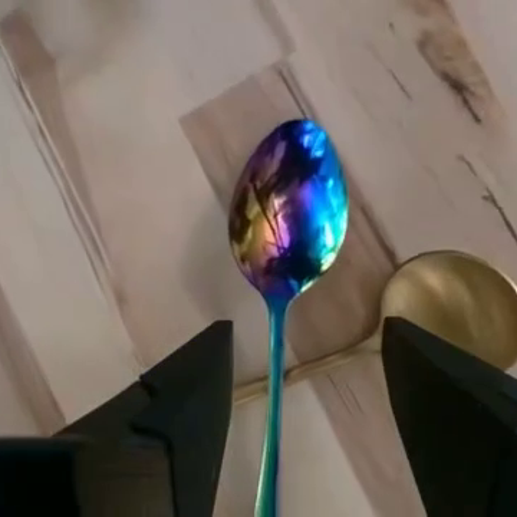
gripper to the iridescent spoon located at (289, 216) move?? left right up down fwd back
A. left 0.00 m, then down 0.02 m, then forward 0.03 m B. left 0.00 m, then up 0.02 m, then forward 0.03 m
B
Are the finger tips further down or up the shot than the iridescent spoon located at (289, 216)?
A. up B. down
B
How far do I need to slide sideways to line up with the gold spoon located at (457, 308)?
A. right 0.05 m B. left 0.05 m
A
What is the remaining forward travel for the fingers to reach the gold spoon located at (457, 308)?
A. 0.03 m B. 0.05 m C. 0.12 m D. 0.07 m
A
